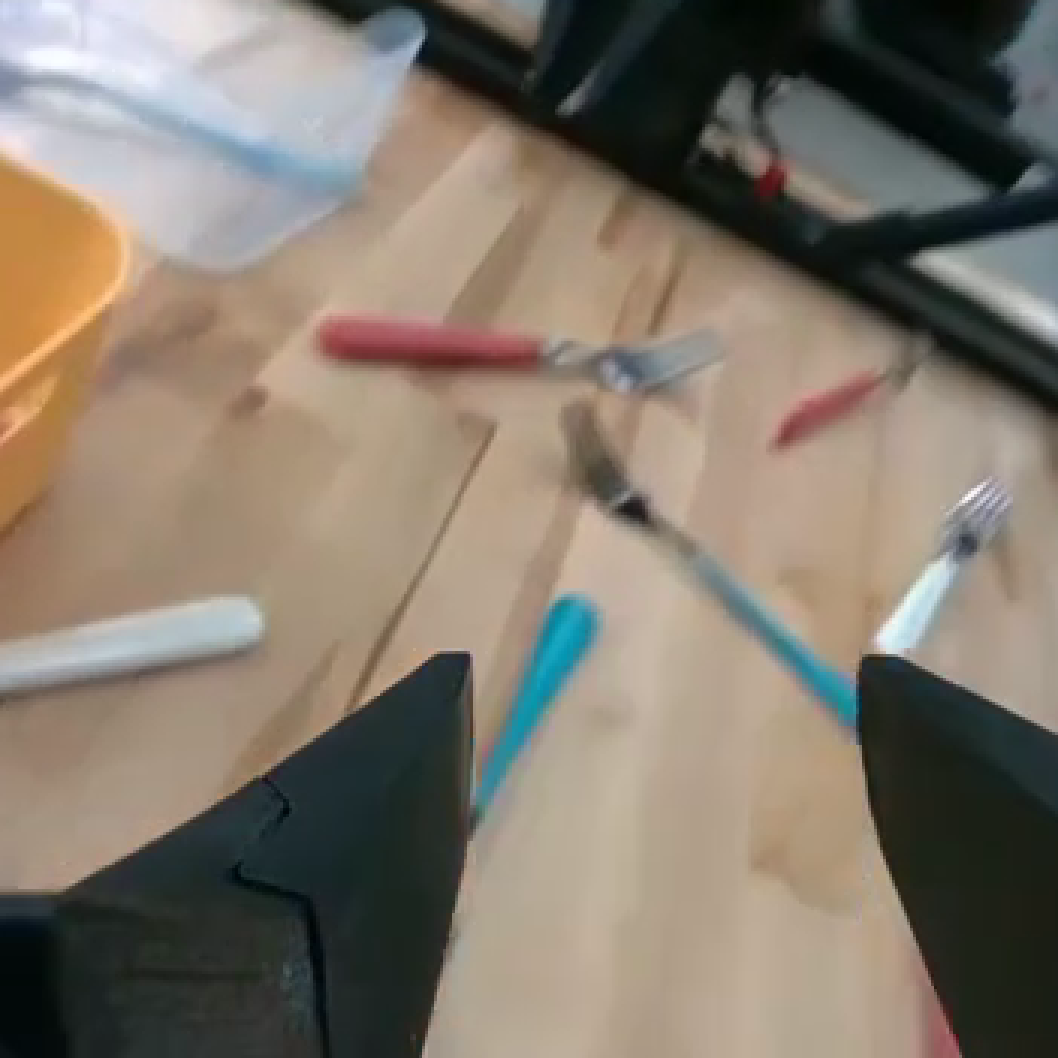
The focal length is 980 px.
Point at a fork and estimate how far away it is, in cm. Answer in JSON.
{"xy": [978, 513], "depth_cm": 50.9}
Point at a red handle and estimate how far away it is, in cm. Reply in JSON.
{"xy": [354, 336], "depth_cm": 38.6}
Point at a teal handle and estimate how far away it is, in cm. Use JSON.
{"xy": [568, 631], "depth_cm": 33.4}
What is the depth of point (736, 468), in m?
0.446
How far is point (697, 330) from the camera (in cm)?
51.6
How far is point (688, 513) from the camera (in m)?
0.411
